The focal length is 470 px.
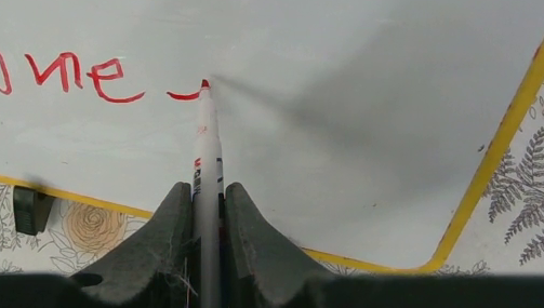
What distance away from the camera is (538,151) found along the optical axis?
28.1 cm

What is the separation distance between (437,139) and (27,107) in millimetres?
190

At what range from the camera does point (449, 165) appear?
199 millimetres

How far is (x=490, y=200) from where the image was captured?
277 millimetres

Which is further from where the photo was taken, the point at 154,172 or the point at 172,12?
the point at 154,172

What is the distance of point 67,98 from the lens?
0.213 meters

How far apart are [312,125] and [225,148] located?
43 mm

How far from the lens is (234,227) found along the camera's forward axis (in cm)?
10.5

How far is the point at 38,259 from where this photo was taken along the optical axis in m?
0.279

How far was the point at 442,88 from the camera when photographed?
177mm

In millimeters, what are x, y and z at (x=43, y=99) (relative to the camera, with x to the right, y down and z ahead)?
(-112, -26, 217)

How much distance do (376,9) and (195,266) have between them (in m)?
0.106

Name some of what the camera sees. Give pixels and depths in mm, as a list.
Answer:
- red marker (209, 131): 160 mm

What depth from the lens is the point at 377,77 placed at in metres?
0.178

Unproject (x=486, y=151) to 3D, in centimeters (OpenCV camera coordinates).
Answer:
(8.1, -0.1, 19.2)

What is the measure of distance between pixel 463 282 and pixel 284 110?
0.531 ft

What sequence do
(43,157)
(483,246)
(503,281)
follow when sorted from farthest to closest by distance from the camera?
(483,246)
(43,157)
(503,281)

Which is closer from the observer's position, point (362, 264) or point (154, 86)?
point (154, 86)
